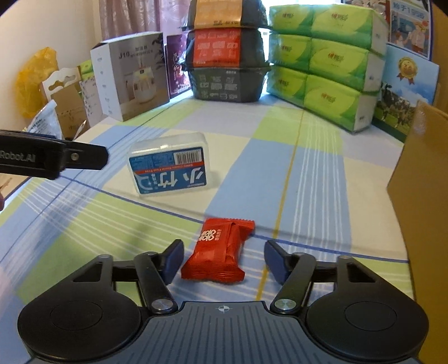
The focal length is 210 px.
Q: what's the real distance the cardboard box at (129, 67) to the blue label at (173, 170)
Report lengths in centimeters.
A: About 31 cm, straight-line.
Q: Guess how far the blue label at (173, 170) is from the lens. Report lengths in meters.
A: It's 0.21 m away.
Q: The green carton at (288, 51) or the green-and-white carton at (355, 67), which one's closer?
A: That would be the green-and-white carton.
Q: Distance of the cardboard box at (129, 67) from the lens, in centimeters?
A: Around 34 cm.
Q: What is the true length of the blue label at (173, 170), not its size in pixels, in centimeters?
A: Somewhere around 8 cm.
